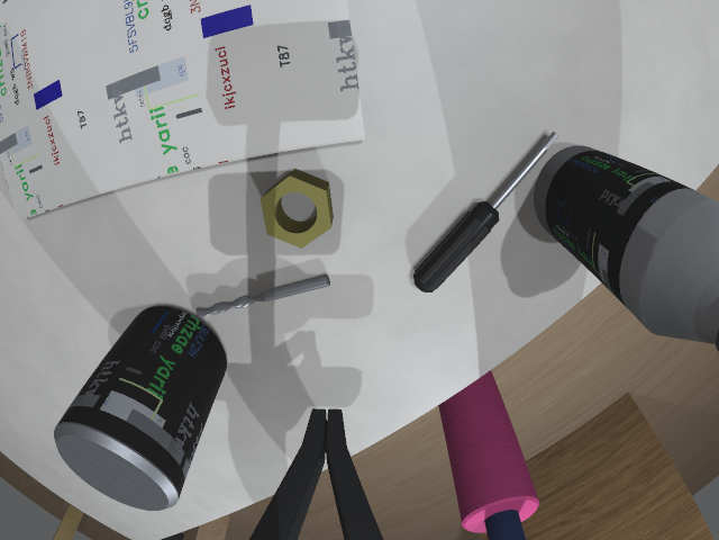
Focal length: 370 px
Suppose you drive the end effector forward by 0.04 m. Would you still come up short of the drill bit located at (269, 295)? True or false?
true

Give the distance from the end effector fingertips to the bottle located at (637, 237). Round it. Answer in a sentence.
Measured at the fingertips, my distance to the bottle located at (637, 237) is 0.13 m.

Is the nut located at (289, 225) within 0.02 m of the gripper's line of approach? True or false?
false

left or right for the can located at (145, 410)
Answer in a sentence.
Relative to my fingers, the can located at (145, 410) is on my left.

